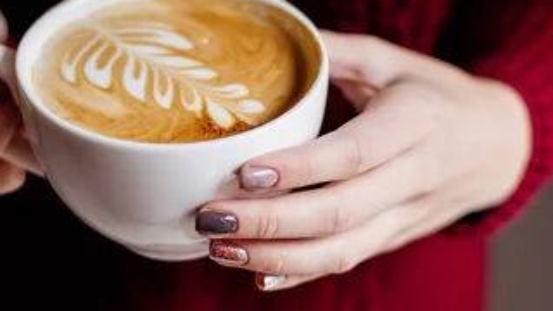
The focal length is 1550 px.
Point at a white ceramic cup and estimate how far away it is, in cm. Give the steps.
Location: (139, 168)
Endpoints: (25, 123), (311, 137)
Apparent size = √((311 - 25)² + (137 - 123)²) = 286 px
Real size ≈ 11.1 cm
Depth = focal length · real size / apparent size = 1550 · 11.1 / 286 = 60.2 cm
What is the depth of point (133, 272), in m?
0.788
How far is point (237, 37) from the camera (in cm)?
67.0
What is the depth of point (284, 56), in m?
0.657
